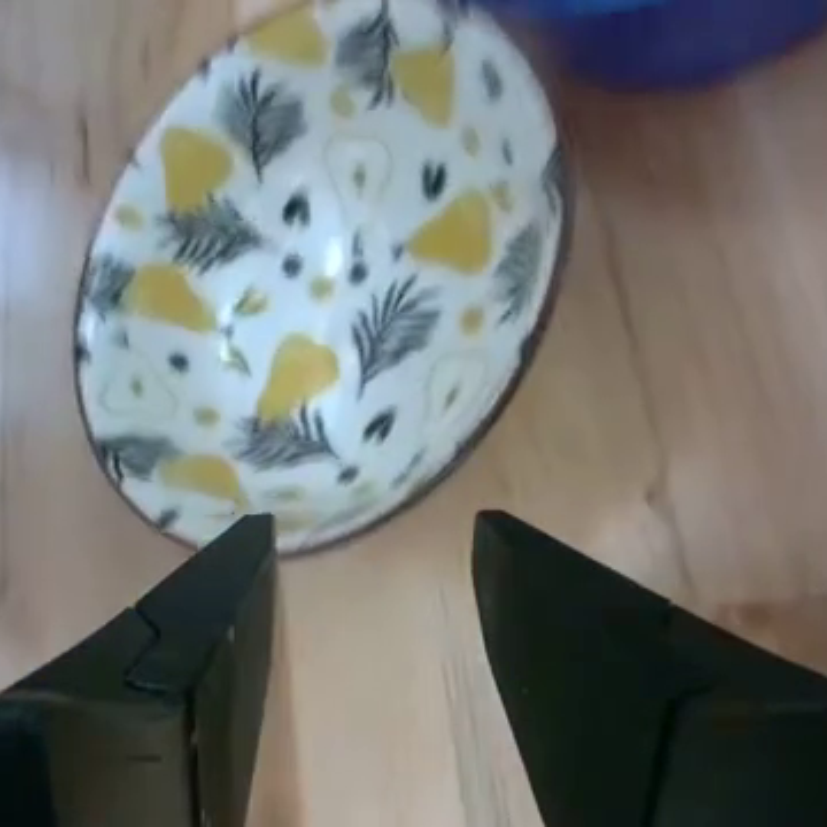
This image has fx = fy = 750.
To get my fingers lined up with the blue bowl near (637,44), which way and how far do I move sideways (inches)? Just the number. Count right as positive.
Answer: +2.1
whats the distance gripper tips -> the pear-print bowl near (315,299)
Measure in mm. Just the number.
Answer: 105
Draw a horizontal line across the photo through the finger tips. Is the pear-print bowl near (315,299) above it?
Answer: yes
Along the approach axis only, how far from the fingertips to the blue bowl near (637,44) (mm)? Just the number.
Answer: 67
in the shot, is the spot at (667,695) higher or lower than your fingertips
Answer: lower
